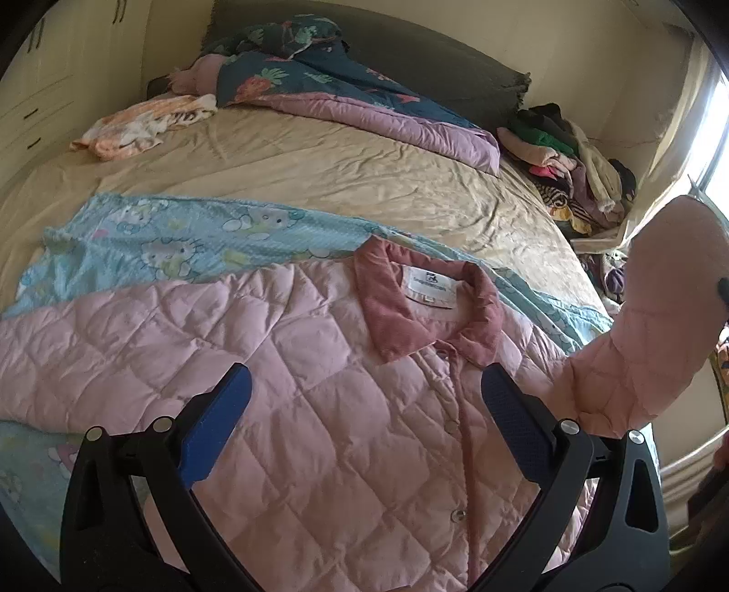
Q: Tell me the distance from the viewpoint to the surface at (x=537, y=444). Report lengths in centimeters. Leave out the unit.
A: 6.1
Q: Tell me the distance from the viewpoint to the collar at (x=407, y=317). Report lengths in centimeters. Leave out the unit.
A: 34.7
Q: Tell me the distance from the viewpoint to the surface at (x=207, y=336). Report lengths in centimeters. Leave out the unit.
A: 24.9
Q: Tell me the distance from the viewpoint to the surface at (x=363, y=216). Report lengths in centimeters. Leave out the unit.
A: 51.9
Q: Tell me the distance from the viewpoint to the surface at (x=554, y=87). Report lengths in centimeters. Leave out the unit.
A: 135.8
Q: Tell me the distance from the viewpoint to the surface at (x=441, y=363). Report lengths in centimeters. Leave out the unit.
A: 32.2
